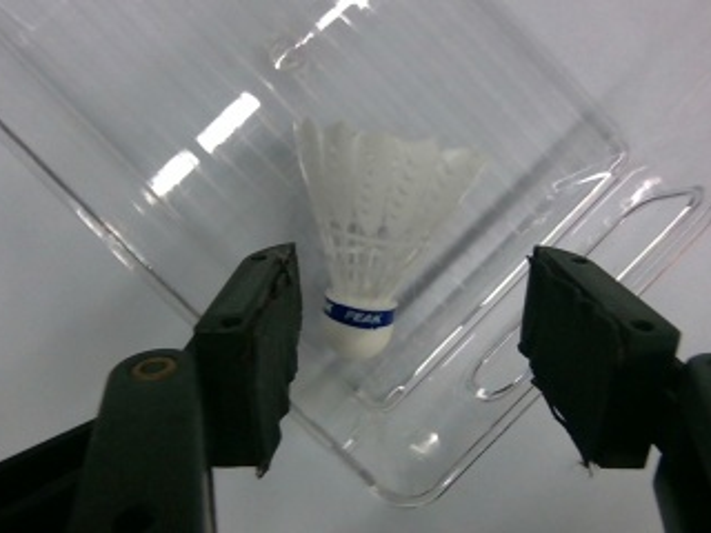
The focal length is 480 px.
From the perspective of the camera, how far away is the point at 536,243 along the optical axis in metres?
0.194

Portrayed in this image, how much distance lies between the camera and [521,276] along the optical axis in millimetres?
194

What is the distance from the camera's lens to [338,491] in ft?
0.628

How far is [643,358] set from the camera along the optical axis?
71 mm

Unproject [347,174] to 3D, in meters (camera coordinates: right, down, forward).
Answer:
(-0.002, -0.027, 0.141)

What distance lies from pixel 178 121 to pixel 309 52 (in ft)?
0.188

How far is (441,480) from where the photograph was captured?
19.3 centimetres

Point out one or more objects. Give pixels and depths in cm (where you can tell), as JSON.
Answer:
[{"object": "white shuttlecock", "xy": [381, 236], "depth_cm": 14.6}, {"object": "clear plastic tray", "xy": [612, 145]}]

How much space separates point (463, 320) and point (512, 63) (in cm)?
10.6

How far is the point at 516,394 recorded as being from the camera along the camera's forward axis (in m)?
0.195

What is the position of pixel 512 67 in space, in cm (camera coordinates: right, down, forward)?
(6.3, -8.0, 19.2)

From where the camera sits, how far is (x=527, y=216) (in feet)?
0.635

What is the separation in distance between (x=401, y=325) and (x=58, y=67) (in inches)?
6.44

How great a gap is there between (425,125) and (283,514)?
0.164 m

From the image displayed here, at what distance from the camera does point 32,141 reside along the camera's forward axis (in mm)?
184
